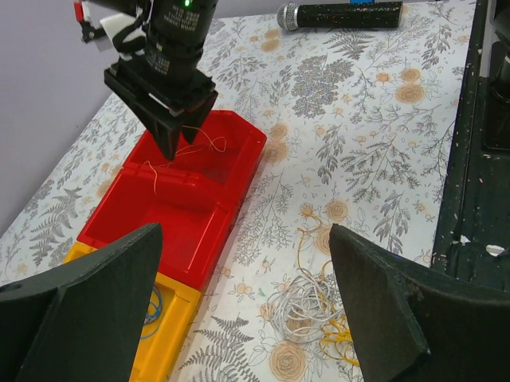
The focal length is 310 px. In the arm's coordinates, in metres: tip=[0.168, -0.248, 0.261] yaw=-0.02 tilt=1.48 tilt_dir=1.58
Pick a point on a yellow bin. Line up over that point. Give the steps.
Yellow bin: pixel (158, 350)
Spot straight below the gripper: (314, 329)
Offset right in the image ≈ -0.168 m
Offset up in the image ≈ -0.021 m
Image right, in the arm's axes = (cos(yaw), sin(yaw)) = (cos(-0.02), sin(-0.02)) = (1.000, -0.020)
Image up, in the arm's axes = (-sin(yaw), cos(yaw)) = (0.020, 1.000)
Move = offset right * image right + offset up * image up = -0.168 * (1.000, -0.020) + (-0.021) * (0.020, 1.000) = (-0.168, -0.018) m
New position = tip + move = (0.168, -0.248) + (-0.168, -0.018) = (0.000, -0.266) m
Distance to move = sqrt((-0.168)^2 + (-0.018)^2) = 0.169 m
Lined up to begin with (within 0.02 m)? 0.169 >= 0.02, so no
